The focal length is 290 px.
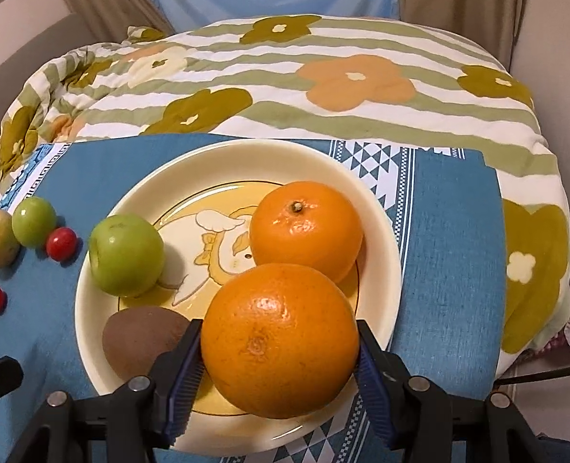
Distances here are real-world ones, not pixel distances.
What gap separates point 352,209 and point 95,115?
40.23 inches

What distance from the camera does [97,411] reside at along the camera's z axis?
0.057 m

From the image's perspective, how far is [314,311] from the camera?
0.090 m

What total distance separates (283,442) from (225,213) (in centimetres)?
15.4

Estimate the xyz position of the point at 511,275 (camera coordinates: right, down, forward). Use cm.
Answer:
(31.6, 5.5, 31.4)

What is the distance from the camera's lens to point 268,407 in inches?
3.30

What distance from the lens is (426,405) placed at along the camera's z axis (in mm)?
60

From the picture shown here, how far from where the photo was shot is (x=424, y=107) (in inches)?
21.00

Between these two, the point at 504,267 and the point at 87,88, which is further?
the point at 87,88

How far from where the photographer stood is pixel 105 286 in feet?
0.495

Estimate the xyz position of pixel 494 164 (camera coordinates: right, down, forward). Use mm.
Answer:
(371, -125, 415)

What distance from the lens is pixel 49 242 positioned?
0.204 meters

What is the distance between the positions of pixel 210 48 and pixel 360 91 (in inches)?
24.62

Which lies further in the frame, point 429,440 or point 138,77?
point 138,77

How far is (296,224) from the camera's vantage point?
0.136 meters

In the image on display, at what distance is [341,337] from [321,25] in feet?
3.379

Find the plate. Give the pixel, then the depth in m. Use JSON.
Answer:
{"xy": [376, 221], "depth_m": 0.153}

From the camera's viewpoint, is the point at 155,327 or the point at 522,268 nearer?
the point at 155,327
